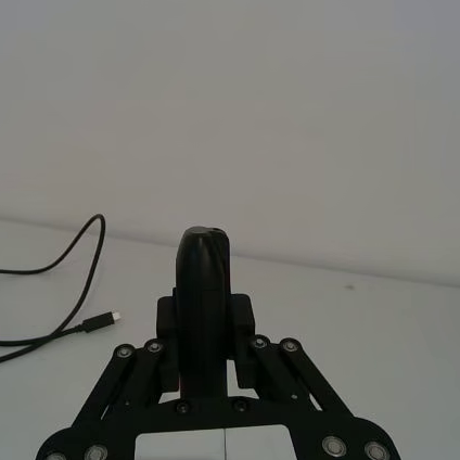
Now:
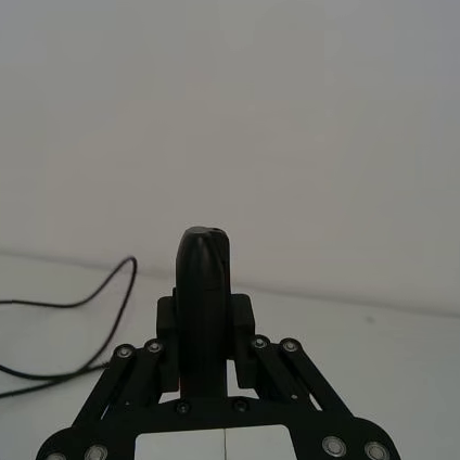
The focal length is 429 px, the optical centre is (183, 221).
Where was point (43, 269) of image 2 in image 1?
[9, 235]
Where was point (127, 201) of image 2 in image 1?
[94, 161]
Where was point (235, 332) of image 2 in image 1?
on the gripper
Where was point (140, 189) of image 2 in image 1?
[107, 148]
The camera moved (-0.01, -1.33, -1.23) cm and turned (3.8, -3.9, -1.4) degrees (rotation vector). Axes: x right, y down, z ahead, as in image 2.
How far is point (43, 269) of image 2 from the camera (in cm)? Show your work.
In image 1: (9, 235)
Lens distortion: small
Corrected for the turn = (9, 235) rotated by (-3.8, 3.9, 1.4) degrees = (41, 259)
Shift in y = 259 - 269 = -10 px
Pixels from centre = 259 - 221 = 38 px
Depth = (focal length * move down - pixels from centre * move ahead) / shift = (429 * (-1.33) - 38 * (-1.23)) / (-10) = (-570.57 - (-46.74)) / (-10) = -523.83 / (-10) = 52.4 cm
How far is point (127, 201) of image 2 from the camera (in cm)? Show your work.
In image 1: (94, 161)
Lens distortion: small
Corrected for the turn = (94, 161) rotated by (-3.8, 3.9, 1.4) degrees = (126, 189)
Shift in y = 189 - 201 = -12 px
Pixels from centre = 189 - 221 = -32 px
Depth = (focal length * move down - pixels from centre * move ahead) / shift = (429 * (-1.33) - (-32) * (-1.23)) / (-12) = (-570.57 - 39.36) / (-12) = -609.93 / (-12) = 50.8 cm
